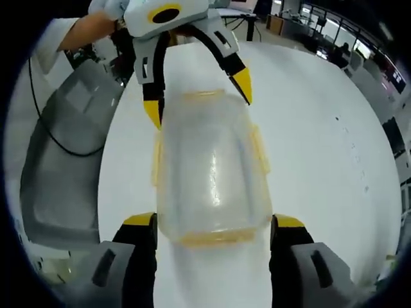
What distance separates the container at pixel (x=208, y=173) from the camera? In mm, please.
Around 161 mm.
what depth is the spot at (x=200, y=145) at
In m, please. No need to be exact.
Maybe 0.18 m.
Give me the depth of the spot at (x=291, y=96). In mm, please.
272 mm.
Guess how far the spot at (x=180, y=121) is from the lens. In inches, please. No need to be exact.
The depth is 7 in.
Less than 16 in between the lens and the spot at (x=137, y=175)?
Yes
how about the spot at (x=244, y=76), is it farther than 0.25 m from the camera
No
